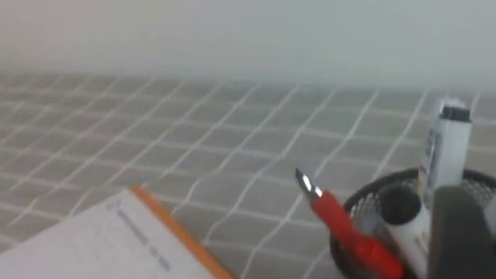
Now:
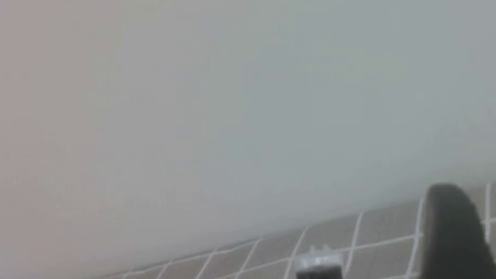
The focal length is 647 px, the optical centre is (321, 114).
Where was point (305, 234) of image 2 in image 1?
[375, 94]
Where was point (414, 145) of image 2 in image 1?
[486, 50]
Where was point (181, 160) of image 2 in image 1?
[292, 7]
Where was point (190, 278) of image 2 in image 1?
[275, 101]
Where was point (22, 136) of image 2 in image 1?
out of view
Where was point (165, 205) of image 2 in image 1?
[266, 39]
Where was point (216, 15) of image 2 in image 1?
out of view
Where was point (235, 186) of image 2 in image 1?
[329, 41]
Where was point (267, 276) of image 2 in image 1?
[341, 116]
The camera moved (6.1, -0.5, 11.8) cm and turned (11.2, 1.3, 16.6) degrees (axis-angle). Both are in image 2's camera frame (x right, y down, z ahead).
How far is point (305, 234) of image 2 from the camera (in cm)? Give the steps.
Match in image 1: (375, 94)
Lens distortion: small
Without the rotation = (375, 94) rotated by (-11.2, -1.3, -16.6) degrees = (371, 207)
Disparity in x = 371 - 305 = 66 px
Pixels from centre = 371 - 321 = 50 px
Depth = (focal length * move right - pixels from centre * move ahead) / disparity = (647 * 6.1 - 50 * 11.8) / 66 = (3946.7 - 590) / 66 = 3356.7 / 66 = 50.9 cm
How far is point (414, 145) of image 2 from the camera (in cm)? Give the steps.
Match in image 1: (486, 50)
Lens distortion: small
Without the rotation = (486, 50) rotated by (-11.2, -1.3, -16.6) degrees = (463, 133)
Disparity in x = 463 - 414 = 49 px
Pixels from centre = 463 - 321 = 142 px
Depth = (focal length * move right - pixels from centre * move ahead) / disparity = (647 * 6.1 - 142 * 11.8) / 49 = (3946.7 - 1675.6) / 49 = 2271.1 / 49 = 46.3 cm
